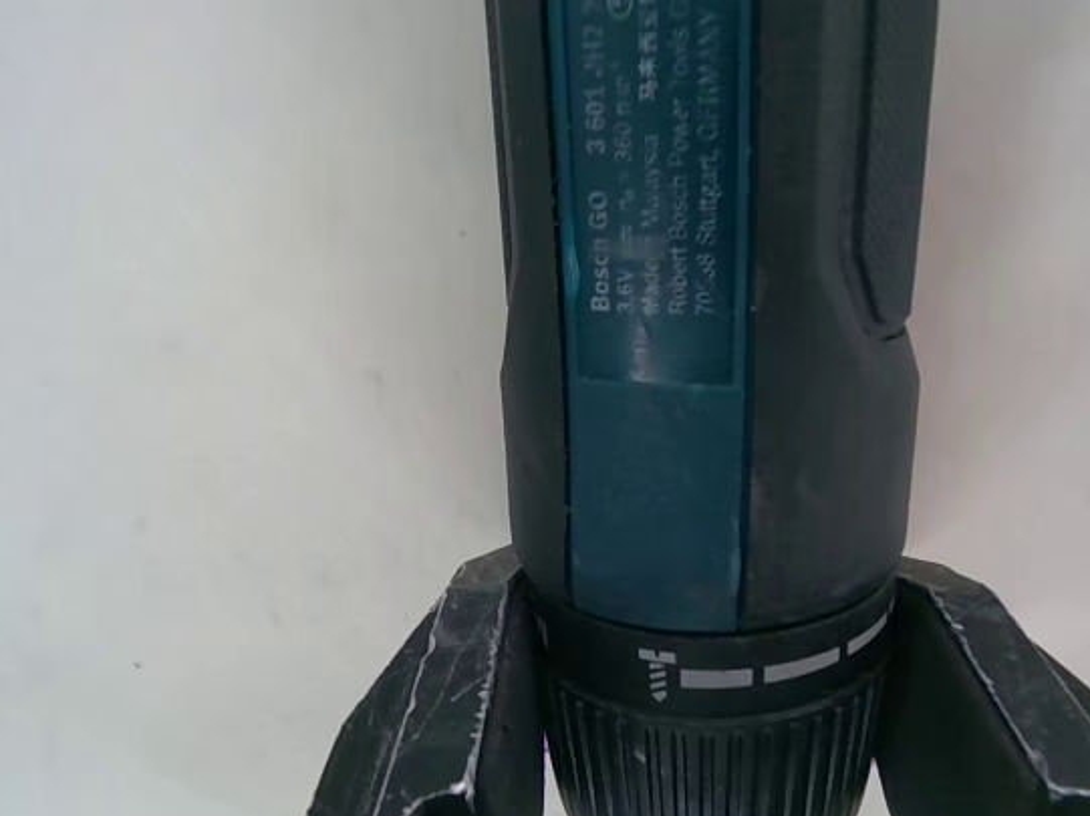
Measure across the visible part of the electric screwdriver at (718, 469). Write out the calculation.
Physical size ≈ 3.8 cm
Opposite edges: (508, 469), (909, 469)
Size in pixels = 909 - 508 = 401 px
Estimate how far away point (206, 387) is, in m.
0.097
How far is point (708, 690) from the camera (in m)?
0.072
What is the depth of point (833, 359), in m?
0.064
